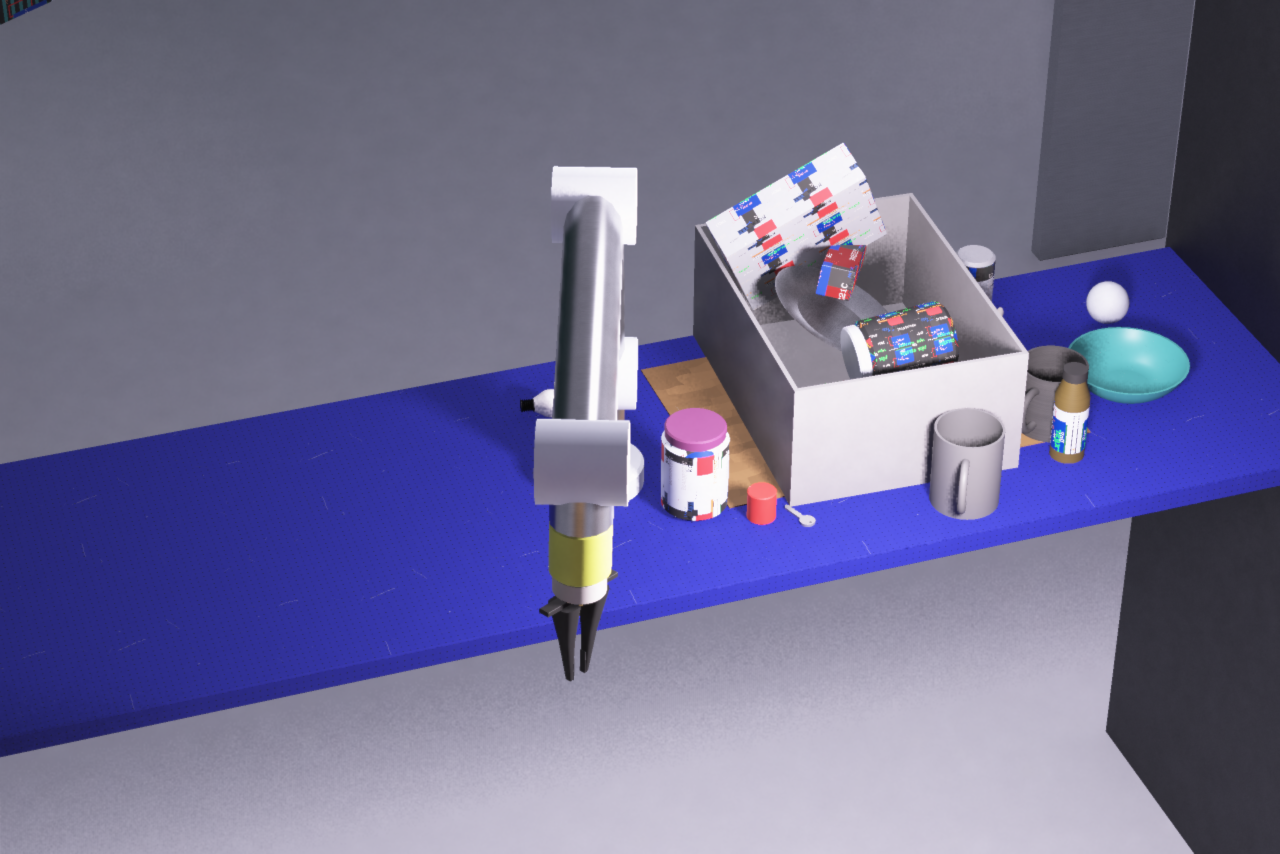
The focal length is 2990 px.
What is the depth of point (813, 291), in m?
3.81
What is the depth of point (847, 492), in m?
3.67
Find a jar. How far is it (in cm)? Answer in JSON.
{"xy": [694, 464], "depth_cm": 357.2}
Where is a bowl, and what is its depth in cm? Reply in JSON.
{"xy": [1131, 364], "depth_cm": 390.8}
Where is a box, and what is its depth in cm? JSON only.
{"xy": [796, 223], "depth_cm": 372.7}
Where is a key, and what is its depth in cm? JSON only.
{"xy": [802, 519], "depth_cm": 362.9}
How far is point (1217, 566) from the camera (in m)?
4.20
